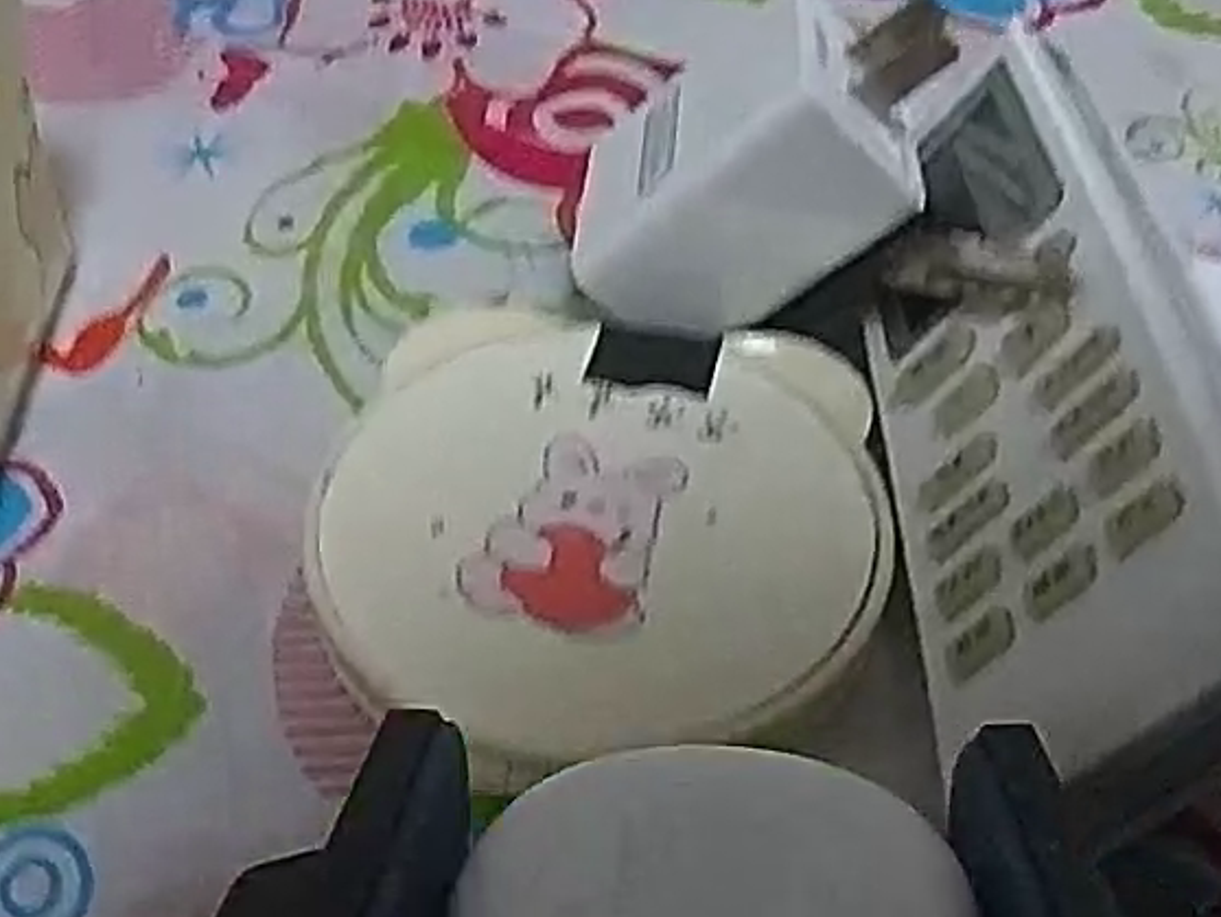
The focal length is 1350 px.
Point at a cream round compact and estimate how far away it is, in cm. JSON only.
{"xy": [594, 546], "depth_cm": 16.4}
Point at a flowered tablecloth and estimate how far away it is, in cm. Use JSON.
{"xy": [333, 165], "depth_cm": 24.1}
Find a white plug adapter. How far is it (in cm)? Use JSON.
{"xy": [760, 195], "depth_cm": 18.3}
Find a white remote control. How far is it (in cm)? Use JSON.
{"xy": [1090, 449], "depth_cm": 14.2}
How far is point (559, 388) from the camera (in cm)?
18.6
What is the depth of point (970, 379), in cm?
16.6
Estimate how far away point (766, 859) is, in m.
0.103
